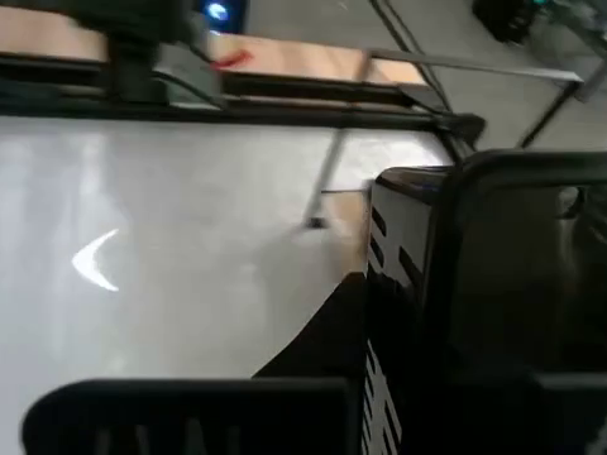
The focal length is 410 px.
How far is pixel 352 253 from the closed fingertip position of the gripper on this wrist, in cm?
21.3

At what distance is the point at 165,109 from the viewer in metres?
0.414

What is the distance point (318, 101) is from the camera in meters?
0.476

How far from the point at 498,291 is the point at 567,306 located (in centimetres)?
2.7

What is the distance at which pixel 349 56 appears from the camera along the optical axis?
0.560 metres

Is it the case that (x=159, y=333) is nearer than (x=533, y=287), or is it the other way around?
(x=533, y=287)

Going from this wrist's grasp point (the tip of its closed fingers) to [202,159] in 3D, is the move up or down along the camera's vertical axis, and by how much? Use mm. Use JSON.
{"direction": "up", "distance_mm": 83}

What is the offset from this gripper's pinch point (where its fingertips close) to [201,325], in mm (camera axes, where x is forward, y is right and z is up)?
(200, -94, -53)

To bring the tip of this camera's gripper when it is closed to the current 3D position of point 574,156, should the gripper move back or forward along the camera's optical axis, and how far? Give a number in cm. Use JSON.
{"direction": "back", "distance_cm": 4.8}

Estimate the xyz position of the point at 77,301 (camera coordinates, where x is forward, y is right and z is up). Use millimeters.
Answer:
(300, -156, -51)

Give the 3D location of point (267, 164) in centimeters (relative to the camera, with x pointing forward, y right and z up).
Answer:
(41.8, -3.5, 6.3)

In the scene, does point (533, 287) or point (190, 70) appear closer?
point (533, 287)

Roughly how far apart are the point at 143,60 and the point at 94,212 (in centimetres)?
14.4

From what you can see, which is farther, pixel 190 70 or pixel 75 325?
pixel 190 70

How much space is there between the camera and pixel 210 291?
325mm

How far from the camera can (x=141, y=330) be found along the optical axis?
0.973ft

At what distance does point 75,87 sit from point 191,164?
0.418 ft

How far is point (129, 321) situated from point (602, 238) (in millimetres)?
285

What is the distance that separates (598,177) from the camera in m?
0.061

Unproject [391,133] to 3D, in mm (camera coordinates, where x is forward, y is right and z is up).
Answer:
(497, 108, 115)

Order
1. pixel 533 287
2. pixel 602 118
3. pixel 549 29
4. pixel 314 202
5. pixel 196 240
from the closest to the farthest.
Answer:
pixel 533 287 → pixel 196 240 → pixel 314 202 → pixel 602 118 → pixel 549 29

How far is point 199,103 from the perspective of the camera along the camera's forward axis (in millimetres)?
422

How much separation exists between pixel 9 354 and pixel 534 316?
298 mm

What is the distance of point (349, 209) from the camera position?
13.51 inches

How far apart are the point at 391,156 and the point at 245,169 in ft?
0.562

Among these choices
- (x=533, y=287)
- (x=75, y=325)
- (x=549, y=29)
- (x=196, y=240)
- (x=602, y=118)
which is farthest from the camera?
(x=549, y=29)

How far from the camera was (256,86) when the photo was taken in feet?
1.509
